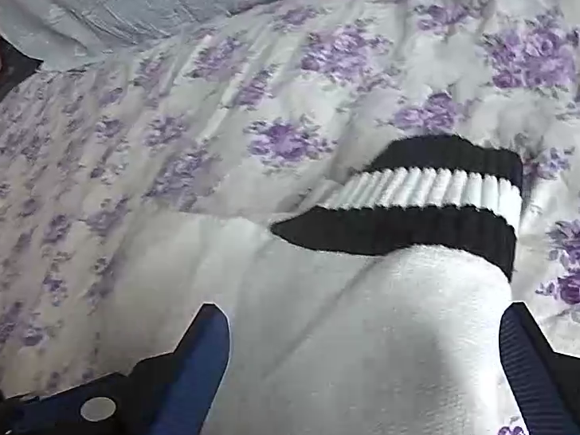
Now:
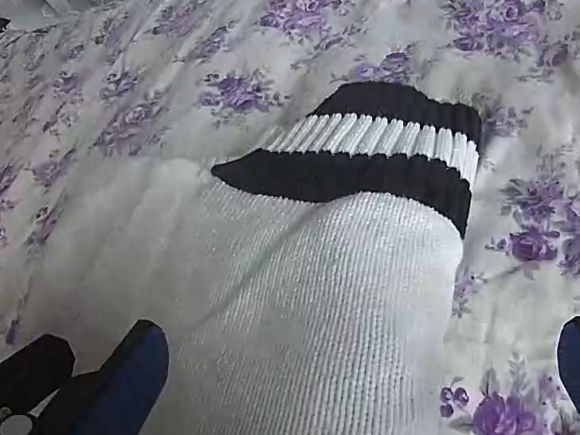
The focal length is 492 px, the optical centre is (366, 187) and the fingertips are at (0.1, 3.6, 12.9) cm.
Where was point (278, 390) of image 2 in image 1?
[345, 434]
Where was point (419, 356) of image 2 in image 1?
[478, 399]
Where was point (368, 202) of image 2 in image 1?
[423, 255]
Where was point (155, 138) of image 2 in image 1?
[209, 189]
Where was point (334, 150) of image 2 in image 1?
[387, 204]
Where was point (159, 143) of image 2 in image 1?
[214, 195]
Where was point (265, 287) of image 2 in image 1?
[329, 340]
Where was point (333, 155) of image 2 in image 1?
[387, 210]
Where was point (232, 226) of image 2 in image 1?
[294, 282]
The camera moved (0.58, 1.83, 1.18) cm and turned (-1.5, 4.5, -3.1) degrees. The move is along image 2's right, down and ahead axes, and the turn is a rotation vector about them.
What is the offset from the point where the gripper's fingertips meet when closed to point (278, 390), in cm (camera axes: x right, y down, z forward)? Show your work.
Match in image 1: (345, 434)
Lens distortion: too large to triangulate
Estimated depth ≈ 12.3 cm
Right of the camera ≈ -2.4 cm
Down from the camera ≈ 5.5 cm
Offset = (right, down, depth) − fingertips = (-2.4, 5.5, 12.3) − (0.1, 3.6, 12.9) = (-2.5, 1.9, -0.6) cm
Would closing now pinch that exact spot? maybe
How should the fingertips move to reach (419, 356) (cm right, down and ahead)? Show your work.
Match in image 1: (478, 399)
Lens distortion: too large to triangulate
Estimated depth ≈ 13.4 cm
Right of the camera ≈ 1.5 cm
Down from the camera ≈ 4.8 cm
Offset = (right, down, depth) − fingertips = (1.5, 4.8, 13.4) − (0.1, 3.6, 12.9) = (1.4, 1.2, 0.5) cm
Would closing now pinch that exact spot? maybe
